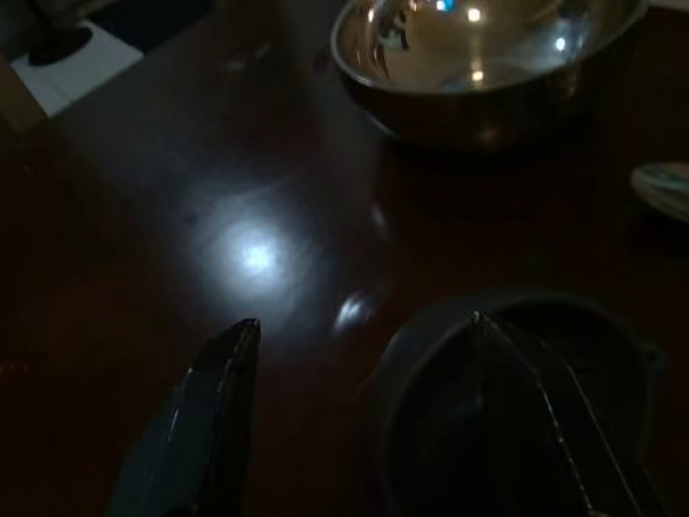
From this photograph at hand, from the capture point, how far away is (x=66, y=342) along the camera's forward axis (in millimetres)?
314

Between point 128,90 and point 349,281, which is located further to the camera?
point 128,90

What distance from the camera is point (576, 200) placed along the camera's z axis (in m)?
0.30

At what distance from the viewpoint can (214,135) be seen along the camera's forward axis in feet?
1.39

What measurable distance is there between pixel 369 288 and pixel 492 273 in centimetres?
6.1

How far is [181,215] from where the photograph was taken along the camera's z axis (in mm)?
367

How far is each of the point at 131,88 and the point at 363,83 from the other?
1.015 feet

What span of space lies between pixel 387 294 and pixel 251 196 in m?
0.13

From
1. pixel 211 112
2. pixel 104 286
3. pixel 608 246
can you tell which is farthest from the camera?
pixel 211 112

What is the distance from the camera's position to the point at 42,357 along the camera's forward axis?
311 mm

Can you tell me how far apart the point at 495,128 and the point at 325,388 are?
152 mm

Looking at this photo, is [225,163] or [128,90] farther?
[128,90]

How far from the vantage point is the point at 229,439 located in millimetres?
79

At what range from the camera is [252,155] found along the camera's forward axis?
0.39m

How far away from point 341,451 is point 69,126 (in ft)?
1.35

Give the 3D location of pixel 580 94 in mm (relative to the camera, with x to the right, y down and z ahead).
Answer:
(115, -80, 277)

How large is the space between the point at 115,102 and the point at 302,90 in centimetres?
19.1

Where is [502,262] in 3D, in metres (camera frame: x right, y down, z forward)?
(0.078, 0.002, 0.281)

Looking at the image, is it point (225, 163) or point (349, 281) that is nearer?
point (349, 281)

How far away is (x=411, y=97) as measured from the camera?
27.8 cm

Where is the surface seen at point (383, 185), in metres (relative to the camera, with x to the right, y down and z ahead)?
(0.023, -0.044, 0.340)

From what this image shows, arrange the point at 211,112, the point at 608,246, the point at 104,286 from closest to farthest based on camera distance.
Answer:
1. the point at 608,246
2. the point at 104,286
3. the point at 211,112

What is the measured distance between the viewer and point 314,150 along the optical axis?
38.0cm
